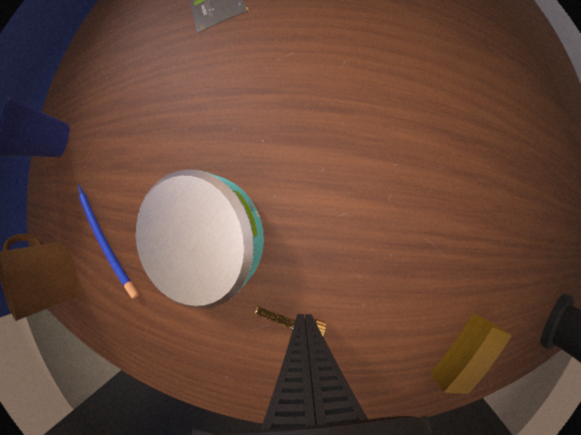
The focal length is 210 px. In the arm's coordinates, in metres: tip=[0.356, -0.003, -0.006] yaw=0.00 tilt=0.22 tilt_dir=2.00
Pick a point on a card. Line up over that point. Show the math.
Card: pixel (215, 12)
Where the gripper would land: (304, 309)
Error right in the image ≈ -0.088 m
Error up in the image ≈ 0.273 m
Image right, in the arm's axes = (cos(yaw), sin(yaw)) = (cos(0.00), sin(0.00)) = (1.000, 0.000)
Image up, in the arm's axes = (-sin(yaw), cos(yaw)) = (0.000, 1.000)
Move = error right · image right + error up · image up = -0.088 · (1.000, 0.000) + 0.273 · (0.000, 1.000) = (-0.088, 0.273) m
New position = tip + move = (0.356, -0.003) + (-0.088, 0.273) = (0.268, 0.270) m
Length of the move = √((-0.088)² + 0.273²) = 0.287 m
Lined up before moving (within 0.02 m)? 0.287 ≥ 0.02, so no
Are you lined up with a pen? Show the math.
Pen: pixel (106, 246)
Where the gripper would land: (304, 309)
Error right in the image ≈ -0.185 m
Error up in the image ≈ 0.036 m
Image right, in the arm's axes = (cos(yaw), sin(yaw)) = (cos(0.00), sin(0.00)) = (1.000, 0.000)
Image up, in the arm's axes = (-sin(yaw), cos(yaw)) = (0.000, 1.000)
Move = error right · image right + error up · image up = -0.185 · (1.000, 0.000) + 0.036 · (0.000, 1.000) = (-0.185, 0.036) m
New position = tip + move = (0.356, -0.003) + (-0.185, 0.036) = (0.171, 0.033) m
Length of the move = √((-0.185)² + 0.036²) = 0.188 m
Lined up (within 0.02 m)? 0.188 ≥ 0.02, so no
